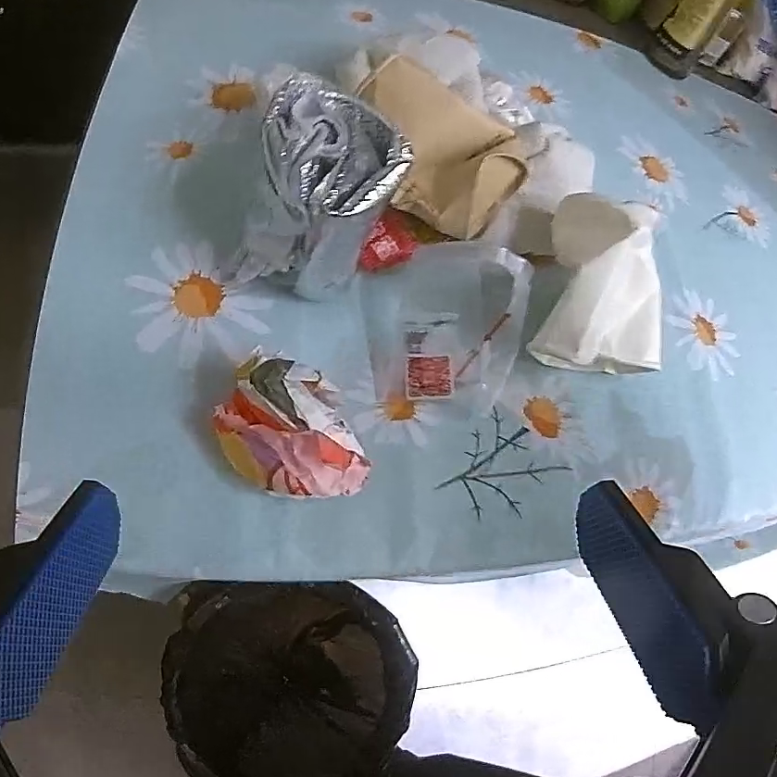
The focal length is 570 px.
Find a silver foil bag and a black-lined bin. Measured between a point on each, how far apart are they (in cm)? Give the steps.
Silver foil bag: pixel (321, 166), depth ≈ 20.7 cm
Black-lined bin: pixel (283, 703), depth ≈ 56.3 cm
Difference in the image plane ≈ 50.2 cm
Depth difference = 56.3 - 20.7 = 35.6 cm
Total distance = √(difference in the image plane² + depth difference²) = √(50.2² + 35.6²) = 61.5 cm
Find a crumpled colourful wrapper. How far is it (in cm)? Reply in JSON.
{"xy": [289, 429], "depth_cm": 20.0}
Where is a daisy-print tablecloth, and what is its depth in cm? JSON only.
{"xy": [256, 527], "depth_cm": 22.0}
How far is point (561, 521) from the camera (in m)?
0.248
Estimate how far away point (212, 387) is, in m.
0.240
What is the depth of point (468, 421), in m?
0.259
